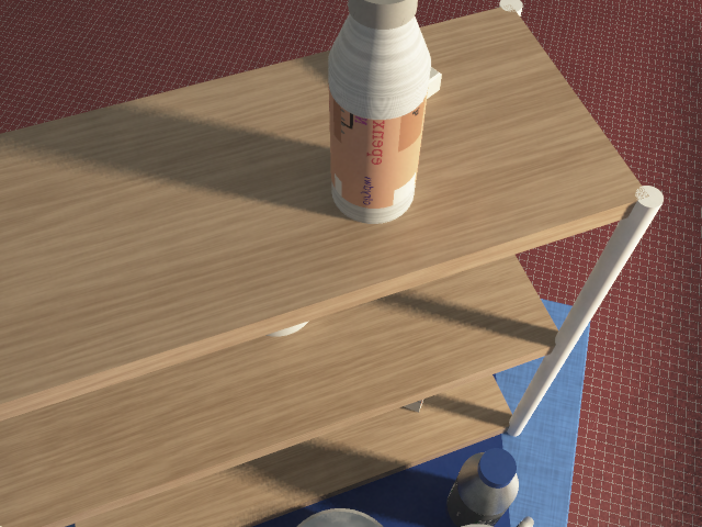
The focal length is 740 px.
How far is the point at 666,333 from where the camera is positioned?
1618 millimetres

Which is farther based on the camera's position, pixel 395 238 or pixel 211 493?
pixel 211 493

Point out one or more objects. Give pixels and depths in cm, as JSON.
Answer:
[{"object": "bottle", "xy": [483, 489], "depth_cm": 62.0}]

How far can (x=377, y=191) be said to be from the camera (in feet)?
1.291

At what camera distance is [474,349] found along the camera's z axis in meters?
0.593

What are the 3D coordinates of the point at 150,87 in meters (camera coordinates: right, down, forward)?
(-0.542, -0.477, 1.995)

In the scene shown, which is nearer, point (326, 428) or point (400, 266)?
point (400, 266)

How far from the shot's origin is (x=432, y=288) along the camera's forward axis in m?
0.623

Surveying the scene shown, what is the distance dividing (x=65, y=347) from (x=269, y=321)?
0.344 feet

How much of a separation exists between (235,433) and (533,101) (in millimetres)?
320

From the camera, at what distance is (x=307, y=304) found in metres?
0.392

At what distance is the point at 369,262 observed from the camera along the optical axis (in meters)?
0.406

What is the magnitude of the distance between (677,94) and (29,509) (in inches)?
76.62

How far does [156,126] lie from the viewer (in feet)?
1.499

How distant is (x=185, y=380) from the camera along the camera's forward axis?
0.578 metres

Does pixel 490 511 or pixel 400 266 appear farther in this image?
pixel 490 511

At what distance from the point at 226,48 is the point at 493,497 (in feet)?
5.658

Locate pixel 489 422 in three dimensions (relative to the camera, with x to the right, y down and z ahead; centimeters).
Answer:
(14.4, 16.4, 76.5)
